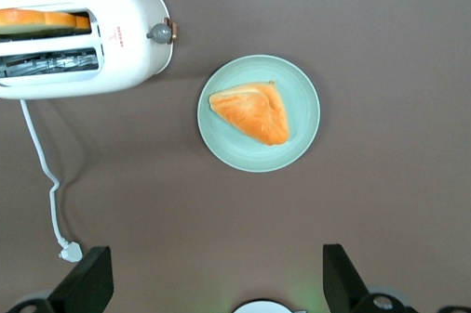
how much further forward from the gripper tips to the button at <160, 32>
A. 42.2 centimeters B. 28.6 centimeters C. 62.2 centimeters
B
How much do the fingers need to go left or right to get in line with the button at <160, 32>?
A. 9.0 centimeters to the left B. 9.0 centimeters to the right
A
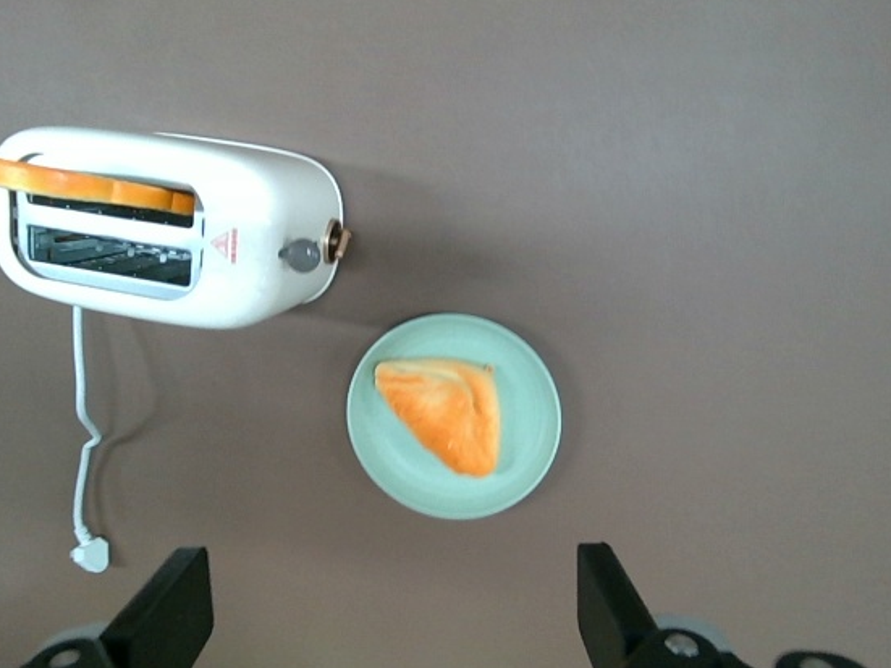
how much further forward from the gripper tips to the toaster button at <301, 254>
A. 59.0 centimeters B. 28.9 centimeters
B
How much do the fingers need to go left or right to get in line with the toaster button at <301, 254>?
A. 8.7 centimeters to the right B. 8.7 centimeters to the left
B
